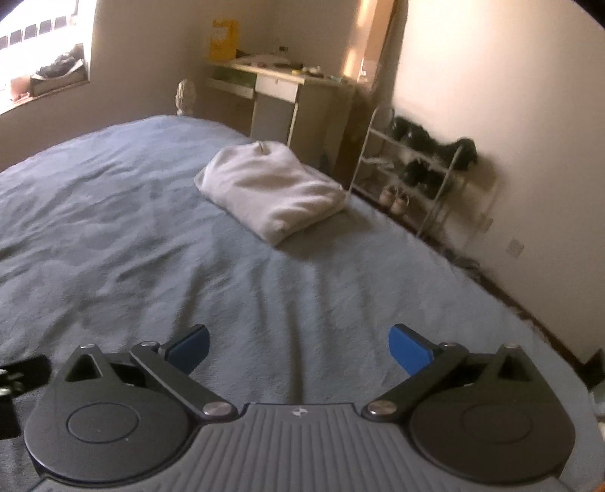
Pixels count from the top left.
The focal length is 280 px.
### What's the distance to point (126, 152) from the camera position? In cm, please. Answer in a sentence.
Point (126, 152) sits about 62.5 centimeters away.

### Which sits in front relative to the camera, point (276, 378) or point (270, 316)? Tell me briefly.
Closer: point (276, 378)

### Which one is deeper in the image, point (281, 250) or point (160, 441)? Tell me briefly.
point (281, 250)

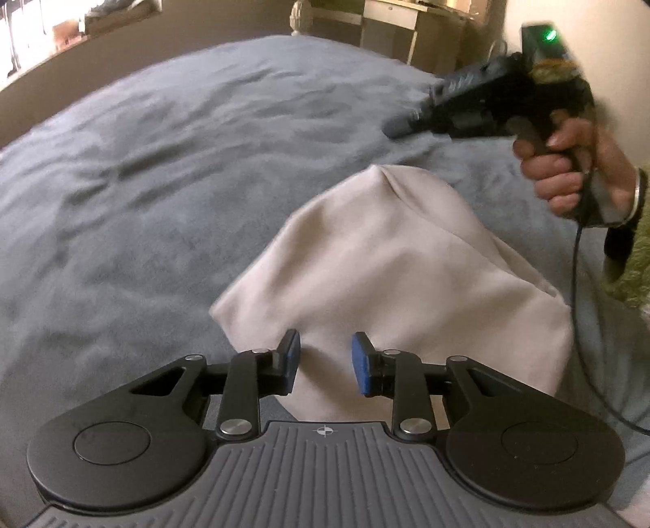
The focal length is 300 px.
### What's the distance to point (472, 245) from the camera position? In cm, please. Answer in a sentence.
Point (472, 245) sits about 18.9 centimeters away.

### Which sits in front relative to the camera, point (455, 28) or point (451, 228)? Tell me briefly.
Closer: point (451, 228)

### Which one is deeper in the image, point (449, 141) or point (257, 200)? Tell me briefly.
point (449, 141)

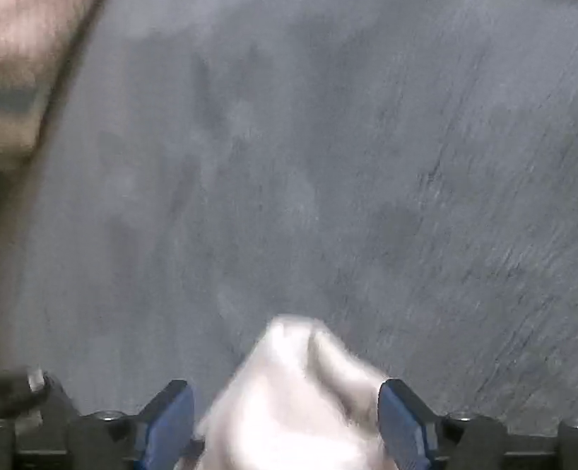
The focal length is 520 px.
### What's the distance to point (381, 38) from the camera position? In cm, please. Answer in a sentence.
Point (381, 38) sits about 21.6 centimeters away.

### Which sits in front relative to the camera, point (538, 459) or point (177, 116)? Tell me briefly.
Closer: point (538, 459)

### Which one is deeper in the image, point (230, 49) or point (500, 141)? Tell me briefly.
point (230, 49)

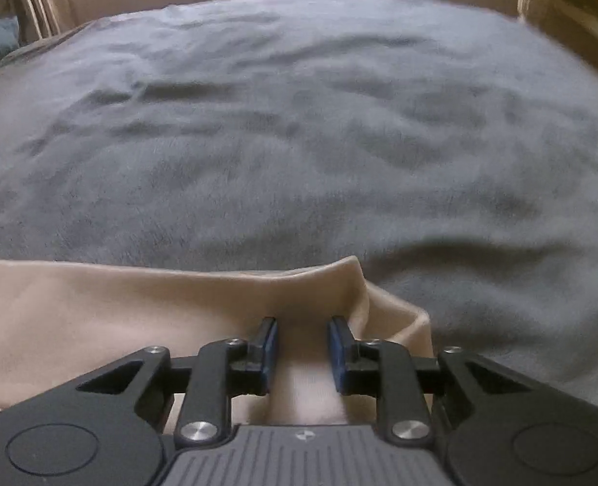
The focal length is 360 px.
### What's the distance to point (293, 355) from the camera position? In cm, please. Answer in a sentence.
Point (293, 355) sits about 13.7 centimeters away.

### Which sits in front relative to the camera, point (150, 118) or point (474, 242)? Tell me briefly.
Closer: point (474, 242)

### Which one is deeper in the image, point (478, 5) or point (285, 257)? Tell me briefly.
point (478, 5)

